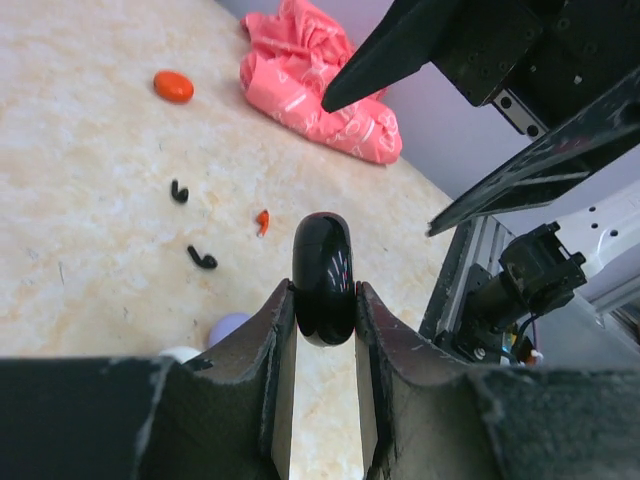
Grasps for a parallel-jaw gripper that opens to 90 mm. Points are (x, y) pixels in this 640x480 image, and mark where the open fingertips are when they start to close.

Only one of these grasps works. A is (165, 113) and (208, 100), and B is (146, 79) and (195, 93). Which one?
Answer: B

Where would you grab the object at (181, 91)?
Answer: [[147, 84], [195, 98]]

